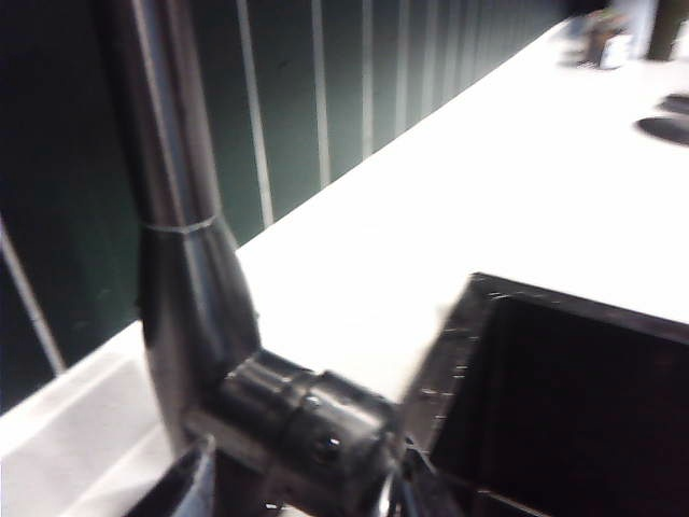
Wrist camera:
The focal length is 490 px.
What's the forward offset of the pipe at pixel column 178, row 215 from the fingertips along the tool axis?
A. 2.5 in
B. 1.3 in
A. 2.5 in

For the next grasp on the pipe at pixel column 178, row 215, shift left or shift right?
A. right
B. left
B. left

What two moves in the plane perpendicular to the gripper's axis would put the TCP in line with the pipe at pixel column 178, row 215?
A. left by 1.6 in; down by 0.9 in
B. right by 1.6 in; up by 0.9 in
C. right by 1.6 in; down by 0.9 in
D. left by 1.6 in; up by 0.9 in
D. left by 1.6 in; up by 0.9 in

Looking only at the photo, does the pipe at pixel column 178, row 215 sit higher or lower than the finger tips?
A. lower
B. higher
B. higher

